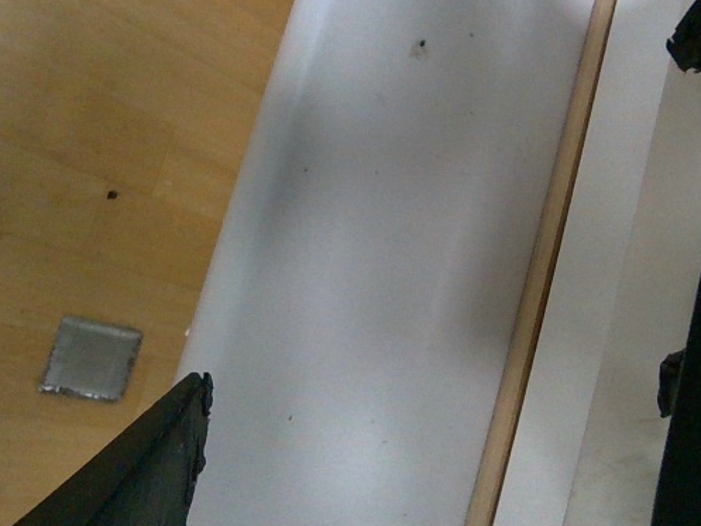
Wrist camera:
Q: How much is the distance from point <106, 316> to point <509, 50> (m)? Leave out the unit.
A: 0.757
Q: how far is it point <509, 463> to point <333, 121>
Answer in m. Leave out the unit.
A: 0.183
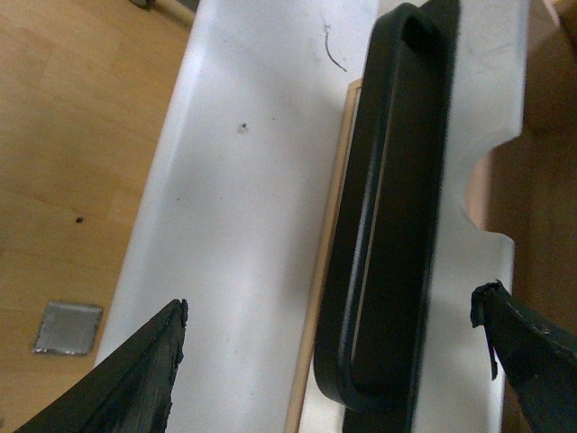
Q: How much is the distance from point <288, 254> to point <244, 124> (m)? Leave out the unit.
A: 0.118
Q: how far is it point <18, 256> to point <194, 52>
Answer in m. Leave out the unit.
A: 0.767
